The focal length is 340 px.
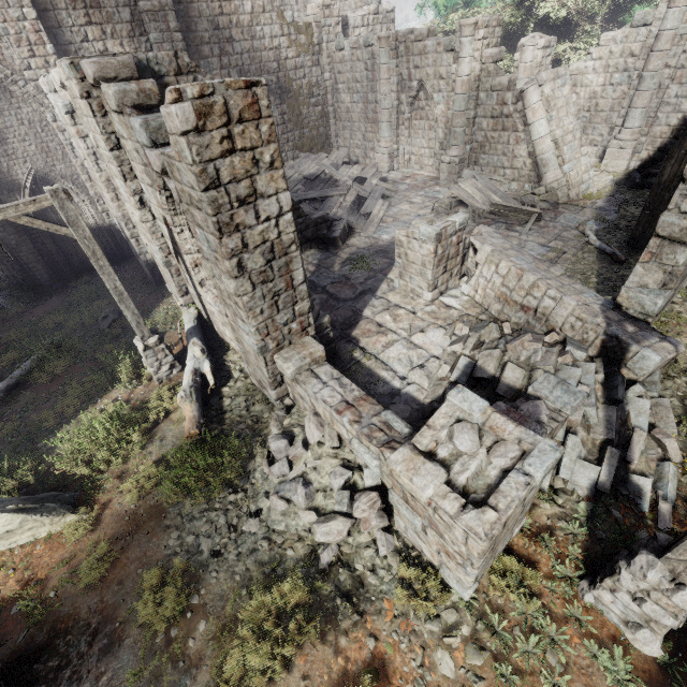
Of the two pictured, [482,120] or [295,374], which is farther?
[482,120]

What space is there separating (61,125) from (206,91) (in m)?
15.3

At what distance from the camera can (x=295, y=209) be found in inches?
470

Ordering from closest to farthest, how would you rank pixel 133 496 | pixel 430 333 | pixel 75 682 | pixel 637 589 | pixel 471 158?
pixel 637 589, pixel 75 682, pixel 133 496, pixel 430 333, pixel 471 158

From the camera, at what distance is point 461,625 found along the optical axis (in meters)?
4.34

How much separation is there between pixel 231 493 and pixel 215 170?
526 cm

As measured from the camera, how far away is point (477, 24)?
1343cm

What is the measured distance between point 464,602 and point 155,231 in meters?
10.4

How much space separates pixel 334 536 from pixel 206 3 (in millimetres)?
21940

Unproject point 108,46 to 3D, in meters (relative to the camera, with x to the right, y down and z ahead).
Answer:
(-9.72, -12.31, 14.24)

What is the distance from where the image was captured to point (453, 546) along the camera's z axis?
396 centimetres

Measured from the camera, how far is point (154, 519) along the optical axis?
6031 mm

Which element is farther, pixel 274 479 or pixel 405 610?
pixel 274 479

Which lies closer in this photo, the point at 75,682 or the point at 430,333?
the point at 75,682

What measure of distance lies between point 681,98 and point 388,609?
20.9 metres

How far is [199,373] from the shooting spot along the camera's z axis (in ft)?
27.8

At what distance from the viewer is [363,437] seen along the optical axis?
5332mm

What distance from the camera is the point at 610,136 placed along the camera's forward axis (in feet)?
52.6

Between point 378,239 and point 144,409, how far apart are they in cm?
958

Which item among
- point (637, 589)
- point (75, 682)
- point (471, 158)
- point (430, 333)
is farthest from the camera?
point (471, 158)

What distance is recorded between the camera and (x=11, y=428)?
8.50 m

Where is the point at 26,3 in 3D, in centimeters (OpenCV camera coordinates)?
(-1130, -1210, 1223)

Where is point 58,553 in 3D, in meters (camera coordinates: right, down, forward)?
(-4.84, 3.56, 5.83)
